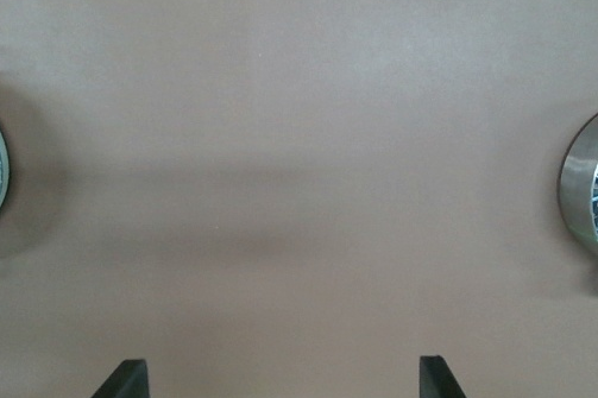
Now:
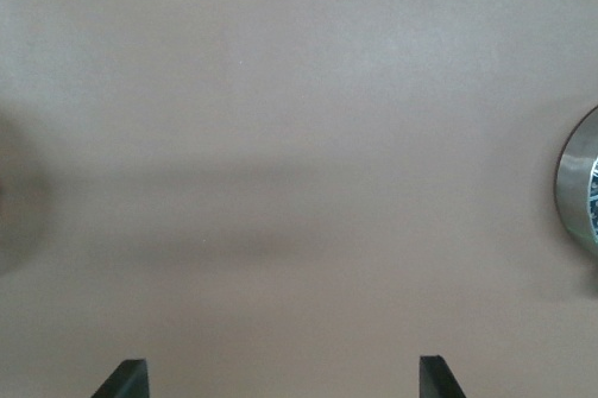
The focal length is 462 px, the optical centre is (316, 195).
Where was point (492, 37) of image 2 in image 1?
[504, 40]
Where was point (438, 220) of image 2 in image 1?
[444, 215]
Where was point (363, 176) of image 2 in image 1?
[374, 170]
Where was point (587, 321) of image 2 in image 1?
[585, 318]
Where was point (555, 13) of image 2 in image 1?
[565, 19]
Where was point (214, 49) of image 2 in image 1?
[235, 41]
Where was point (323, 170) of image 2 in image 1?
[336, 163]
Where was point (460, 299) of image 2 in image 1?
[463, 293]
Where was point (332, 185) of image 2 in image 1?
[343, 178]
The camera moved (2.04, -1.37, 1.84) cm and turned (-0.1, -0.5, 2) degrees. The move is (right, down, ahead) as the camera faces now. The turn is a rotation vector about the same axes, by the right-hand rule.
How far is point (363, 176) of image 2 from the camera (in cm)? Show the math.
Match in image 1: (374, 170)
Lens distortion: small
Corrected for the turn = (374, 170) rotated by (0.1, 0.5, -2) degrees = (377, 167)
Shift in x = 377 - 363 = 14 px
Pixels from centre = 377 - 316 = 61 px
Depth = (focal length · move right - pixels from centre · move ahead) / shift = (462 · 2.04 - 61 · 1.84) / 14 = (942.48 - 112.24) / 14 = 830.24 / 14 = 59.3 cm
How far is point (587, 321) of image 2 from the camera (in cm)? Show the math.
Match in image 1: (585, 318)
Lens distortion: small
Corrected for the turn = (585, 318) rotated by (0.1, 0.5, -2) degrees = (594, 308)
Shift in y = 308 - 321 = -13 px
Pixels from centre = 308 - 195 = 113 px
Depth = (focal length · move down - pixels from centre · move ahead) / shift = (462 · (-1.37) - 113 · 1.84) / (-13) = (-632.94 - 207.92) / (-13) = -840.86 / (-13) = 64.7 cm
